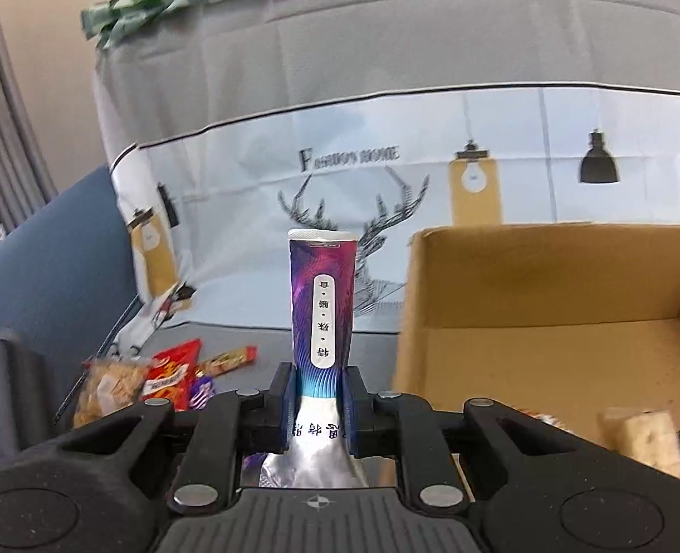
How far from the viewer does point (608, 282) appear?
306 millimetres

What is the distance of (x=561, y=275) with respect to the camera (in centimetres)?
31.2

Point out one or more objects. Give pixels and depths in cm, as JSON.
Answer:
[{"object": "open cardboard box", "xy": [547, 282], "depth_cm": 31.9}, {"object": "tall purple stick packet", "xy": [323, 310], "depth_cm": 12.8}, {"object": "pale rice bar", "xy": [652, 433], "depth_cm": 20.6}, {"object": "deer-print cover", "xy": [435, 182], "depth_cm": 49.2}]

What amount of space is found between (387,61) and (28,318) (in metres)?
0.49

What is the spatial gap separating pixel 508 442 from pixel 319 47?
0.51m

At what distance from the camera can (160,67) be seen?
49.2cm

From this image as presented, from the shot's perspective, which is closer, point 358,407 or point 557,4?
point 358,407

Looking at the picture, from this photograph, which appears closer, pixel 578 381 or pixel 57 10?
pixel 578 381

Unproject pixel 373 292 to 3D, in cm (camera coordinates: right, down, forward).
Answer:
(3.8, 1.9, 47.4)

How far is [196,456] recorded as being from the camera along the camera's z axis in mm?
67

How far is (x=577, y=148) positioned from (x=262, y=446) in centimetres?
51.2

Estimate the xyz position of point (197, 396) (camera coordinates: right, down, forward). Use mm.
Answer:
(-129, 110, 355)

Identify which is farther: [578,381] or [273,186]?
[273,186]

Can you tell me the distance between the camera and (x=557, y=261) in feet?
1.00

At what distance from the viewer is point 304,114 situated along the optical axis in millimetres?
502

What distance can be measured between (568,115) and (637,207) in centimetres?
14.7

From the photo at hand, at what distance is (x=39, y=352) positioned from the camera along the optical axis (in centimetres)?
31.7

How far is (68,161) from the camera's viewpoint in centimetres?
80.9
